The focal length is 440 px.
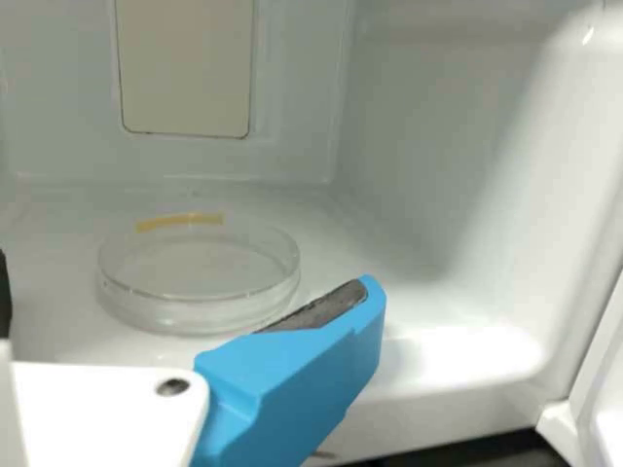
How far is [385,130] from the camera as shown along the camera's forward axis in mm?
308

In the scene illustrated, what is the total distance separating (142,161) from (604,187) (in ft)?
1.019

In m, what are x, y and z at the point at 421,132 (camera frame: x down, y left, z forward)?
(-0.061, -0.068, 0.268)

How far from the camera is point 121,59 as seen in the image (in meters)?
0.321

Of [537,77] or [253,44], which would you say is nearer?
[537,77]

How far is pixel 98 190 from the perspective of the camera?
338mm

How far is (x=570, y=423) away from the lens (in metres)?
0.178

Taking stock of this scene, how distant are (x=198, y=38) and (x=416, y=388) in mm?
283

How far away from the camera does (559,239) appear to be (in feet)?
0.574

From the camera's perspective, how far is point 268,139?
36.1cm

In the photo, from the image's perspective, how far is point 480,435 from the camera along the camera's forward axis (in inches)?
7.41

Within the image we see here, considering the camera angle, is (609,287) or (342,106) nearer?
(609,287)

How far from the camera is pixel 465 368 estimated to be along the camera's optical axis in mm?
181

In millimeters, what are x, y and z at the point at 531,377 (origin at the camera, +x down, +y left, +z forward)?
(59, -90, 180)

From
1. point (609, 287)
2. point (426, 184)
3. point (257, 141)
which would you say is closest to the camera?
point (609, 287)

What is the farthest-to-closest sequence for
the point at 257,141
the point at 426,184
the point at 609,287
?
the point at 257,141
the point at 426,184
the point at 609,287

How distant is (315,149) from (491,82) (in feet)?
0.588

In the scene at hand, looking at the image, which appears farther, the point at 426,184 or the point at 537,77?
the point at 426,184

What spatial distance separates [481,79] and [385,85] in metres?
0.098

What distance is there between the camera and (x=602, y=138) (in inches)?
6.24

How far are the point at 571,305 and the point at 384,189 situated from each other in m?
0.159

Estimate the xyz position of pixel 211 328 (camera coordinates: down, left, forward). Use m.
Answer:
(0.040, 0.042, 0.184)

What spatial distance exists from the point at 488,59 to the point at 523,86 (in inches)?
1.17
